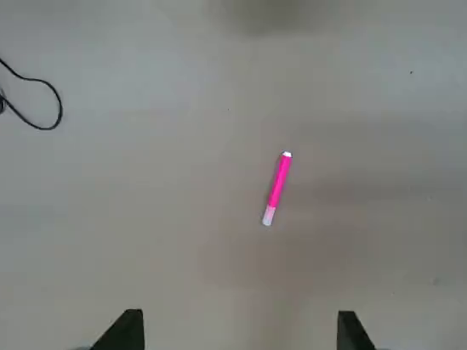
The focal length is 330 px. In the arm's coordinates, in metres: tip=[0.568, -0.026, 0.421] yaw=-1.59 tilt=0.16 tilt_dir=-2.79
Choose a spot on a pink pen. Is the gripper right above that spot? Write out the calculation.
Pink pen: pixel (276, 189)
Going straight down, the gripper lands at: (244, 170)
Error right in the picture ≈ 0.055 m
Error up in the picture ≈ -0.031 m
Picture right, in the arm's axes = (cos(yaw), sin(yaw)) = (cos(-1.59), sin(-1.59)) = (-0.019, -1.000)
Picture up, in the arm's axes = (-sin(yaw), cos(yaw)) = (1.000, -0.019)
Move = error right * picture right + error up * picture up = 0.055 * (-0.019, -1.000) + (-0.031) * (1.000, -0.019) = (-0.032, -0.054) m
Target = tip + move = (0.568, -0.026) + (-0.032, -0.054) = (0.536, -0.080) m
Distance to move = sqrt((-0.032)^2 + (-0.054)^2) = 0.063 m
Lined up (within 0.02 m)? 0.063 >= 0.02, so no
